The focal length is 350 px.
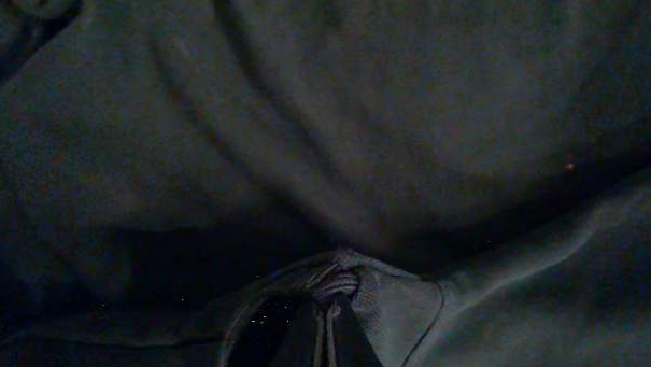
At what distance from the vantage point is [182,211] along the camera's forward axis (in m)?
0.156

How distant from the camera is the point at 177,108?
0.153 meters

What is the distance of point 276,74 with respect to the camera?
0.157 meters

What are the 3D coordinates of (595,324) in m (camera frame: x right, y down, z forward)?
(0.133, 0.069, 0.168)

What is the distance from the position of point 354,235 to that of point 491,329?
0.079 meters

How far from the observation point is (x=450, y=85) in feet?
0.540

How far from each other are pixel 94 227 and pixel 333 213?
0.342 ft

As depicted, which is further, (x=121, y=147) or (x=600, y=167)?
(x=600, y=167)

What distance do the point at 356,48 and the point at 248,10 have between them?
0.051m

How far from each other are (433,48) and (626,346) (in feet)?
0.568

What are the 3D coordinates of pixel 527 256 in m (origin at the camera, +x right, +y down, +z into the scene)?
(0.096, 0.035, 0.163)

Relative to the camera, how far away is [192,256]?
6.16 inches

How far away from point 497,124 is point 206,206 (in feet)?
0.468

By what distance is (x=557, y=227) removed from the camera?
0.169m

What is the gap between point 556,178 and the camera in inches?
6.81

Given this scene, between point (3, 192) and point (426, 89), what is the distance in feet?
0.618

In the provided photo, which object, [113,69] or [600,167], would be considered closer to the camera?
[113,69]

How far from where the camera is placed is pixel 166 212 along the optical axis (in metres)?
0.155

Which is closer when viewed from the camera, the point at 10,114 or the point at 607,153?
the point at 10,114

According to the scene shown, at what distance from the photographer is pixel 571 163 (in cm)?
17.3

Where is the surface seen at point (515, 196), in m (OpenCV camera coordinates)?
(0.095, 0.006, 0.172)
